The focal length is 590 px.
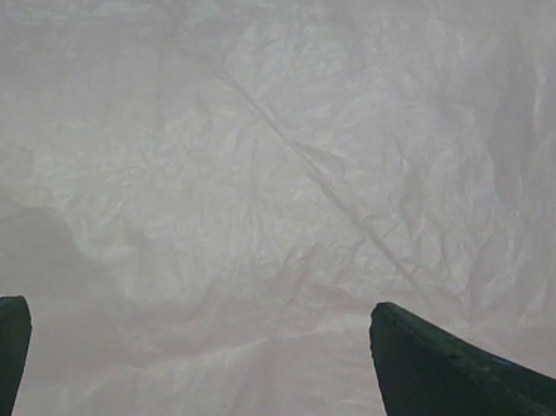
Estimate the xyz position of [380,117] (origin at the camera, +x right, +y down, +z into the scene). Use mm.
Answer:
(64, -57, 385)

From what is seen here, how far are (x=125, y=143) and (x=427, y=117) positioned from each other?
0.191m

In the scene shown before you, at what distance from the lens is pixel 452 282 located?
1.280ft

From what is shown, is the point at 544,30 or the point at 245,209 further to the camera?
the point at 544,30

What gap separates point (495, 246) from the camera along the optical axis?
39.7 cm

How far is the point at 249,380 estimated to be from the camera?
13.97 inches

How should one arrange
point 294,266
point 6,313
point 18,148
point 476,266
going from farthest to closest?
point 476,266 → point 294,266 → point 18,148 → point 6,313

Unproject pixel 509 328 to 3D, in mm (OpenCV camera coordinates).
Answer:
(148, 79, 394)

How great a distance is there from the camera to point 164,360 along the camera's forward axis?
13.57 inches

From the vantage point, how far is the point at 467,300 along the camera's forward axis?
0.391 metres

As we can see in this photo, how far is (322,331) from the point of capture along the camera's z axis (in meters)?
0.373

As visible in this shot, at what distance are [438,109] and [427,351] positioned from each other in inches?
11.83

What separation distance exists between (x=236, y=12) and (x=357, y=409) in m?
0.261

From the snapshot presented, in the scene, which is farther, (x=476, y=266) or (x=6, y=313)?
(x=476, y=266)

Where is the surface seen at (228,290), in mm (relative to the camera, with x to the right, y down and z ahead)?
(-31, 51, 359)

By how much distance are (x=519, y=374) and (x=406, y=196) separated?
291mm

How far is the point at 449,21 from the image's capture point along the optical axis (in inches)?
15.56

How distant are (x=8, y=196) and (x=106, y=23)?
0.396 ft

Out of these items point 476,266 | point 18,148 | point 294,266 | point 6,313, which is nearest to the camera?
point 6,313

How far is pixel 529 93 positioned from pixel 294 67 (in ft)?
0.512

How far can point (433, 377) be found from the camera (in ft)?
0.369

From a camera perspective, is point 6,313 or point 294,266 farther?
point 294,266

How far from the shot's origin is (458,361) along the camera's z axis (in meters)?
0.104
